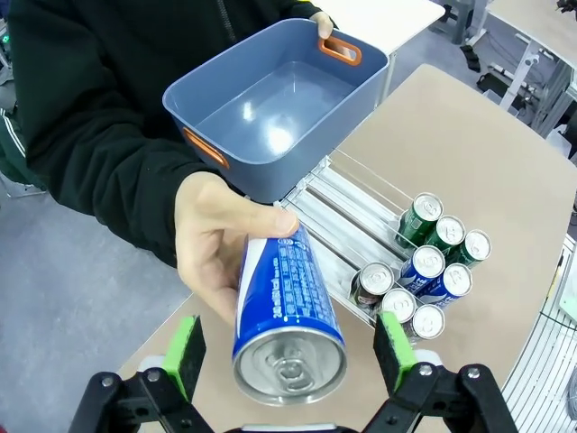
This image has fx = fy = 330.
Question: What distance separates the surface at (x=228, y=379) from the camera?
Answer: approximately 52.0 centimeters

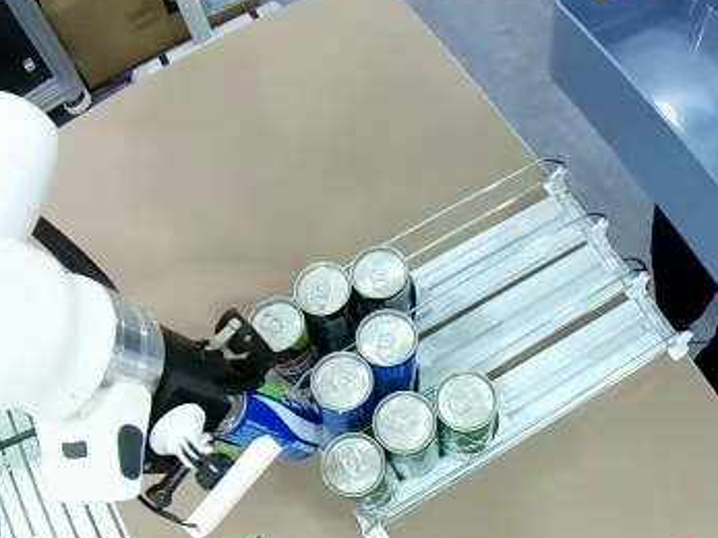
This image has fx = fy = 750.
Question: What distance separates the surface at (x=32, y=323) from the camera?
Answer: approximately 34.8 centimeters

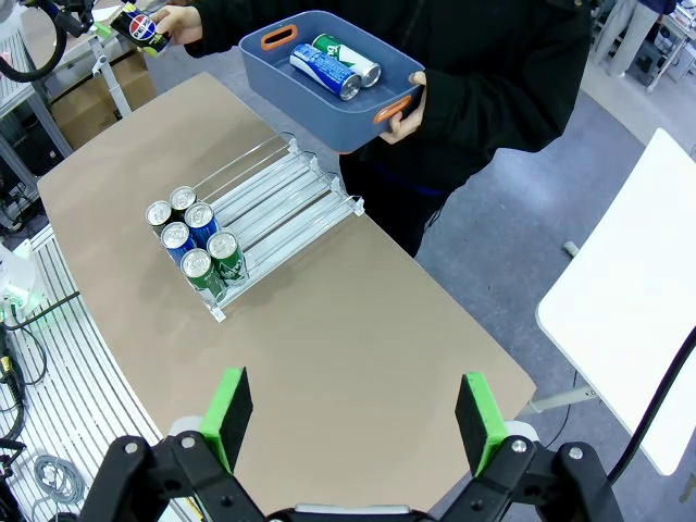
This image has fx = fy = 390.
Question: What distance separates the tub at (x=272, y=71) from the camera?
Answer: approximately 54.9 centimeters

